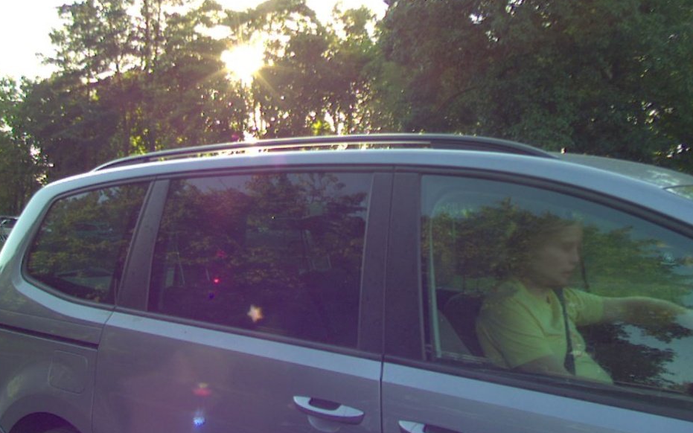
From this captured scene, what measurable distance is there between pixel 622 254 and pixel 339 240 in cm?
72

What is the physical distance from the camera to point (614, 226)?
6.31 ft

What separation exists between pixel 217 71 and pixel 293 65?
536cm

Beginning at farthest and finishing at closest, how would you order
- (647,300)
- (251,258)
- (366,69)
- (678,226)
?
1. (366,69)
2. (647,300)
3. (251,258)
4. (678,226)

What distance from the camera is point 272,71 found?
49.5 meters

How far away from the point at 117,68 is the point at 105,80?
1908 millimetres

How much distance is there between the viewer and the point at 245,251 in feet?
7.83

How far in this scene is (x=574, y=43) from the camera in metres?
21.4

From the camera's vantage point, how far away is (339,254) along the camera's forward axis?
219 centimetres

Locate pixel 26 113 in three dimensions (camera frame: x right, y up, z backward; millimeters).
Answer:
(-25499, 8029, -56118)

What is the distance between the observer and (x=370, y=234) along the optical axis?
209cm

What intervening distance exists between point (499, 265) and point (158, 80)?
47.1 meters

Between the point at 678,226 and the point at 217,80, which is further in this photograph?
the point at 217,80

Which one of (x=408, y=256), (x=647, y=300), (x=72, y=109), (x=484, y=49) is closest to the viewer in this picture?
(x=408, y=256)

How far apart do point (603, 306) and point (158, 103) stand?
45.4 meters

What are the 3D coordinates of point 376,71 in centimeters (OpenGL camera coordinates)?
(158, 805, -4331)

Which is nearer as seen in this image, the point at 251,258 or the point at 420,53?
the point at 251,258

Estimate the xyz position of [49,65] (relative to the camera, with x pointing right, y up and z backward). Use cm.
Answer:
(-2265, 1133, -5394)

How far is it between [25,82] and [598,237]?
191ft

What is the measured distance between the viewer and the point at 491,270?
2428 mm

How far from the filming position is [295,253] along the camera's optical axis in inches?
86.8

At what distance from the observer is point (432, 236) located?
2200mm

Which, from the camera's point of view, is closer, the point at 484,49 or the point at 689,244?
the point at 689,244
